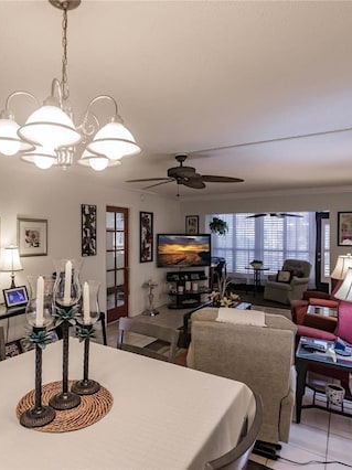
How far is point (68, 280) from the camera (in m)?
1.44
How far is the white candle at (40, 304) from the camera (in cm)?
131.3
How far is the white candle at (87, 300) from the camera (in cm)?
146.1
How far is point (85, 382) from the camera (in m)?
1.51
